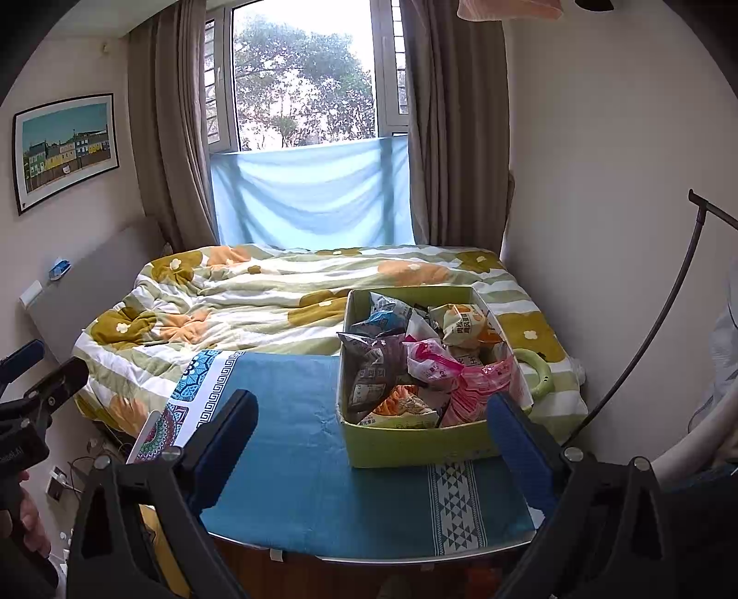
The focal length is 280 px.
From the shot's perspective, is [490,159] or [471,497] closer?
[471,497]

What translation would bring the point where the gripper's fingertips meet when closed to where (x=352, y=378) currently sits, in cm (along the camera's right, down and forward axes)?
(-2.4, 5.2, 25.3)

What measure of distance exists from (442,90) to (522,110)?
1.374ft

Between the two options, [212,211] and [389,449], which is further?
[212,211]

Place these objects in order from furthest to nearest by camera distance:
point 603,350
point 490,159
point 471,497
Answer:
point 490,159 > point 603,350 > point 471,497

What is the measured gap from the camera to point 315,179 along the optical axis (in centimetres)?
147.1

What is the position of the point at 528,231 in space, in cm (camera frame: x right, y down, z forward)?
(80.6, -41.8, 122.6)

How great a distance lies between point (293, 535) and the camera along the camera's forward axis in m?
0.283

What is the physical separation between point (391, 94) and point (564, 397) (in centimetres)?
164.0

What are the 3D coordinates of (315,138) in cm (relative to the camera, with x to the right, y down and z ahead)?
(-31.2, -101.5, 138.4)

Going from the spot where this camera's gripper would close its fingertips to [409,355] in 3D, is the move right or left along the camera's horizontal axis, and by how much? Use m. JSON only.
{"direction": "right", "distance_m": 0.051}

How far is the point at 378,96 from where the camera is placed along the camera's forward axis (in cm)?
124.3

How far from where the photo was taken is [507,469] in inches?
13.07

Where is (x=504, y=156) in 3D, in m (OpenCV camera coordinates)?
(0.746, -0.868, 1.254)

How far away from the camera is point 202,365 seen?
1.790ft

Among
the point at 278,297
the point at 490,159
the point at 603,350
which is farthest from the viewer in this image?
the point at 490,159

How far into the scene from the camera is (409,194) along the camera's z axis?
1.423 metres

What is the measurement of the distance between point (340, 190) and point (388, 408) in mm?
1458

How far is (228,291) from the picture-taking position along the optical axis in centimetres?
112.4

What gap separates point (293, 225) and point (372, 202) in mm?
494

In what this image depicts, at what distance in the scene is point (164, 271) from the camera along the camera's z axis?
110.5 centimetres

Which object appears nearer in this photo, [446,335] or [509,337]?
[446,335]

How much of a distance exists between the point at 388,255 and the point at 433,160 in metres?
0.570

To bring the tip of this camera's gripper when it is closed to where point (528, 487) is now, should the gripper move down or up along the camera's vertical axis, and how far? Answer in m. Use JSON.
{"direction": "down", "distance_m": 0.024}

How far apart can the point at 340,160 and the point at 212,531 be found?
165.1cm

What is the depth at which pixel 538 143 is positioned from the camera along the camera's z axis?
94.6cm

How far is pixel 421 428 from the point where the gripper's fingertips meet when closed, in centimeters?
20.3
